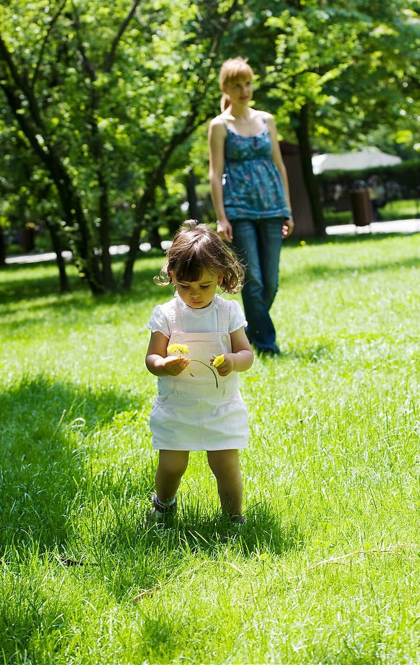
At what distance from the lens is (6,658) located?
248cm

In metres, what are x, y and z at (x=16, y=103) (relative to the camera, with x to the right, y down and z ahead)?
(-3.22, -3.80, 14.72)

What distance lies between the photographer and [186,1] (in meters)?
13.8

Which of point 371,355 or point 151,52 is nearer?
point 371,355

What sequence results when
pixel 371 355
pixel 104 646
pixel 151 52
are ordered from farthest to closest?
1. pixel 151 52
2. pixel 371 355
3. pixel 104 646

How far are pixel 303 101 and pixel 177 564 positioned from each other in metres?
13.8

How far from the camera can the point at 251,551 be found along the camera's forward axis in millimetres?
3169

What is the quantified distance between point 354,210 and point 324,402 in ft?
59.4

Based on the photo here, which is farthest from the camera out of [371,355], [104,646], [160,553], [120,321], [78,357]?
[120,321]

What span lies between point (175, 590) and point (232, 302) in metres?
1.14

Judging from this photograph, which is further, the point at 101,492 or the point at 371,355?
the point at 371,355

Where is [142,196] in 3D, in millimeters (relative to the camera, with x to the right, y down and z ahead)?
(-1098, -2217, 14393)

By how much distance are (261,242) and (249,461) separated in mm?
2781

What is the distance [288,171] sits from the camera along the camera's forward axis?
1045 inches

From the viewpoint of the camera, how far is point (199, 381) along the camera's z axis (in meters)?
3.33

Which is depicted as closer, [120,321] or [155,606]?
[155,606]

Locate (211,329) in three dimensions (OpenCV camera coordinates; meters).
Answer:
(0.01, -0.01, 3.40)

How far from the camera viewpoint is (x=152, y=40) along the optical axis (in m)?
15.5

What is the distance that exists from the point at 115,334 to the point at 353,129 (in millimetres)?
23219

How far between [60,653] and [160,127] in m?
12.0

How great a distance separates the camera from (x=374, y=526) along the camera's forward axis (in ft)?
10.5

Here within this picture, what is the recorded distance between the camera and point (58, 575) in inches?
118

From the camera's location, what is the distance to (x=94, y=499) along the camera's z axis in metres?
3.66
